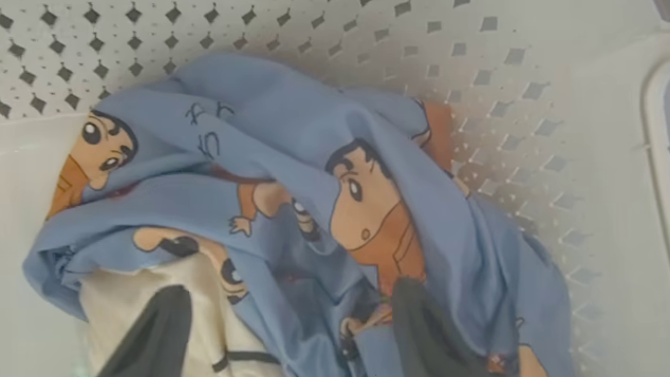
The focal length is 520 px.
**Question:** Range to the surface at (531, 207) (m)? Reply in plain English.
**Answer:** Approximately 0.182 m.

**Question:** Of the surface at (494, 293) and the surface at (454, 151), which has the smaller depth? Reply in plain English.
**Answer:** Should be the surface at (494, 293).

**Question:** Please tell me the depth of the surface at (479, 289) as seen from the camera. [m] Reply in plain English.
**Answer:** Looks like 0.157 m.

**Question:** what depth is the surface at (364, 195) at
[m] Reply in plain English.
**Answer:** Close to 0.148 m.

